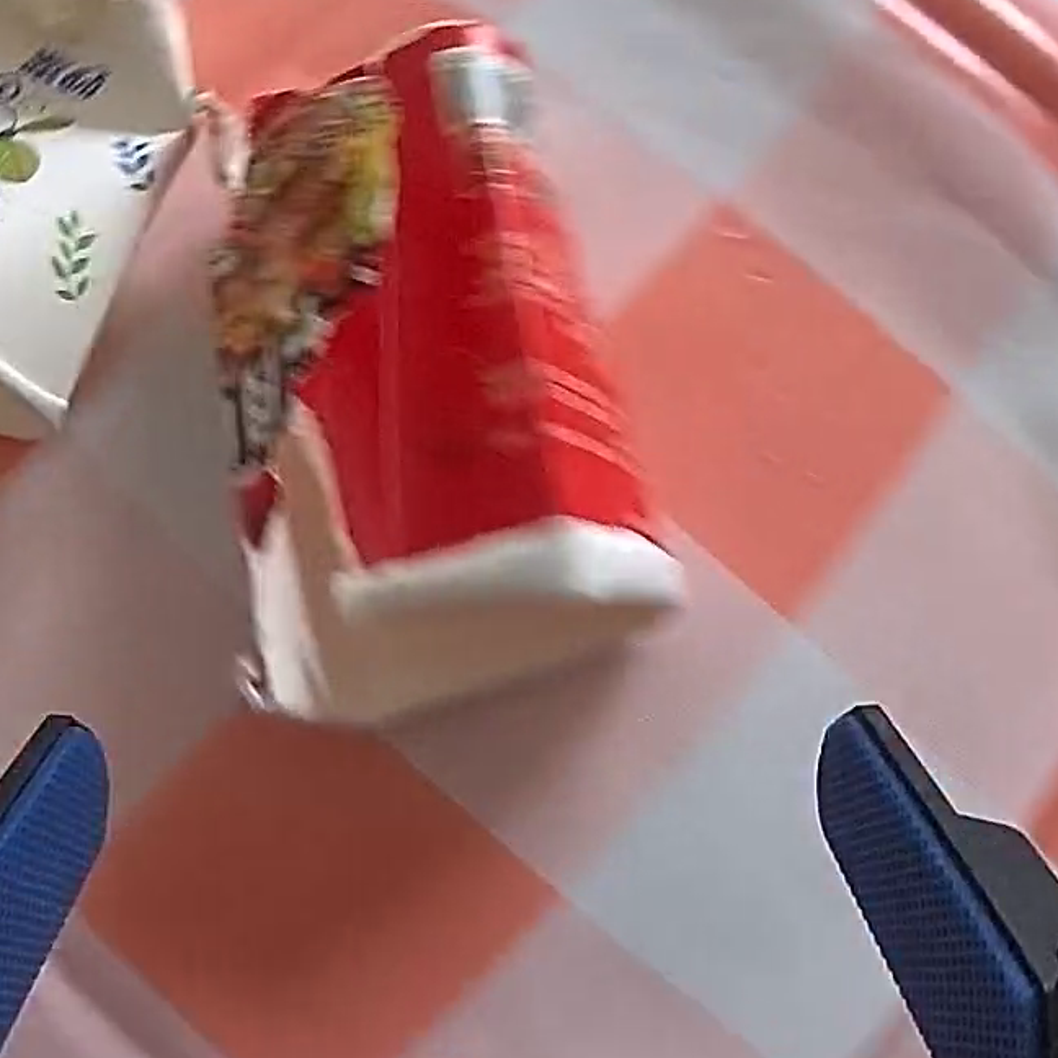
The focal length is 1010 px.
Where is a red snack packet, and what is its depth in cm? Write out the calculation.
Position in the image: (443, 497)
Opposite edges: (237, 425), (588, 318)
Size in the image = √((588 − 237)² + (425 − 318)²) = 367 px
Real size ≈ 4.9 cm
Distance = focal length × real size ÷ size in the image = 1010 × 4.9 ÷ 367 = 13.5 cm
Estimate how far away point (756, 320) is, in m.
0.17
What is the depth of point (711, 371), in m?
0.17
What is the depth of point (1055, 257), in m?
0.17
